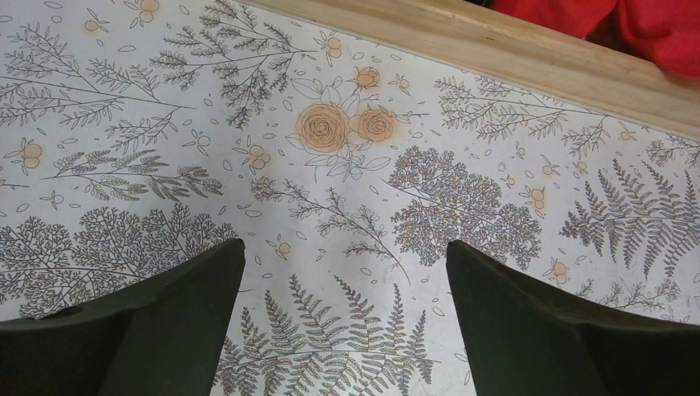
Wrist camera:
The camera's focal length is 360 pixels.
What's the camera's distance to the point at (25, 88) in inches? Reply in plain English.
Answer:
Roughly 9.3 inches.
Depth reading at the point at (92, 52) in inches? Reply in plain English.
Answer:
Depth: 9.7 inches.
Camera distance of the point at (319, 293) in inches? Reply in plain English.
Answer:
Roughly 9.5 inches.
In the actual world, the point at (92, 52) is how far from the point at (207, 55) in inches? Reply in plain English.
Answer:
3.0 inches
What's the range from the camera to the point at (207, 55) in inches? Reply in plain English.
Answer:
10.2 inches or so.
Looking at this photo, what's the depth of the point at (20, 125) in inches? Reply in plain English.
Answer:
It's 9.1 inches away.
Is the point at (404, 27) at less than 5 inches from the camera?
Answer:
No.
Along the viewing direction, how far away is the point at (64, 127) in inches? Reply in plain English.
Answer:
It's 9.2 inches away.
